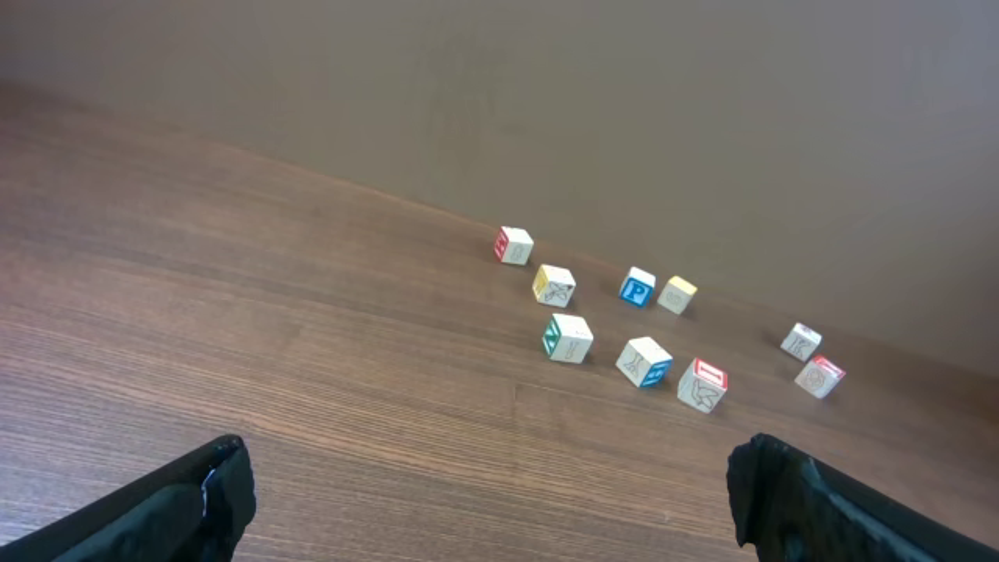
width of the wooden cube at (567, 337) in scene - 3.9 cm
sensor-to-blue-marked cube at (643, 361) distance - 43.1 cm
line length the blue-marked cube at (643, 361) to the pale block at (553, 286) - 11.6 cm
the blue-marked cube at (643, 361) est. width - 4.4 cm
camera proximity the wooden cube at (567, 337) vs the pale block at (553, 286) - the wooden cube
